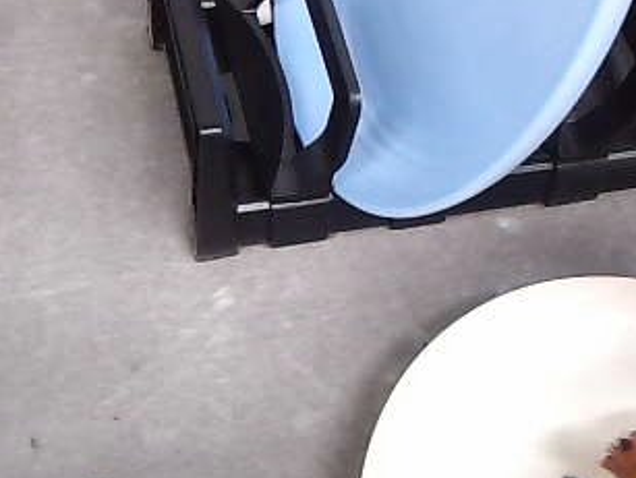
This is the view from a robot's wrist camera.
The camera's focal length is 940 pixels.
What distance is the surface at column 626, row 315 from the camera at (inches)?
about 14 inches

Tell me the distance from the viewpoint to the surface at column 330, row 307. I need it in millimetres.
about 366 millimetres

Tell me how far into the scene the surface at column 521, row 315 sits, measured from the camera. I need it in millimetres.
about 348 millimetres

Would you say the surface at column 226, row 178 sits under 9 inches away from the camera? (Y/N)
N

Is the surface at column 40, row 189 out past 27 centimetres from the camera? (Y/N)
Y

